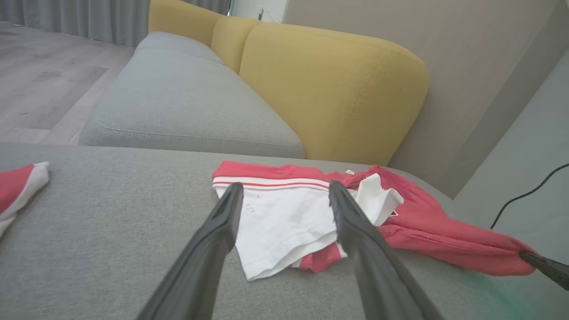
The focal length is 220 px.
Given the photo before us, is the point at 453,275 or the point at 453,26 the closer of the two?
the point at 453,275

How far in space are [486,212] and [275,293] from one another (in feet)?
3.060

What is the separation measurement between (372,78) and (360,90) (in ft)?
0.145

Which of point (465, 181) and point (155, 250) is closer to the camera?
point (155, 250)

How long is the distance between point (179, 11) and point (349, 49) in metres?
2.321

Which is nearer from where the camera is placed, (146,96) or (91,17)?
(146,96)

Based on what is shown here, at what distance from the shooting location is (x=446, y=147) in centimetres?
66.2

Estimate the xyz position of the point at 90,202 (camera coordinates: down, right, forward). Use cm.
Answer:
(3.4, -20.0, 21.6)

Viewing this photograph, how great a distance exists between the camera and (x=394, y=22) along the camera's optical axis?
32.15 inches

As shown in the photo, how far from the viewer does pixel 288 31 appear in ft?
3.150

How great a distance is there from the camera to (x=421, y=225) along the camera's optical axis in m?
0.282

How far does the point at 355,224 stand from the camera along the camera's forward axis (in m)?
0.078

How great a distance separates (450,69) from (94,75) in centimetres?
214.8

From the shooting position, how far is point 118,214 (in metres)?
0.213

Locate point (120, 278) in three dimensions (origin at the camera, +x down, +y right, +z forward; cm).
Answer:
(8.6, -12.8, 16.5)

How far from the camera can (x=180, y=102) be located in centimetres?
57.1

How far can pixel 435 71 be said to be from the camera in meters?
0.685

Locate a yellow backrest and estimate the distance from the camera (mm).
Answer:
[328,89], 668 mm
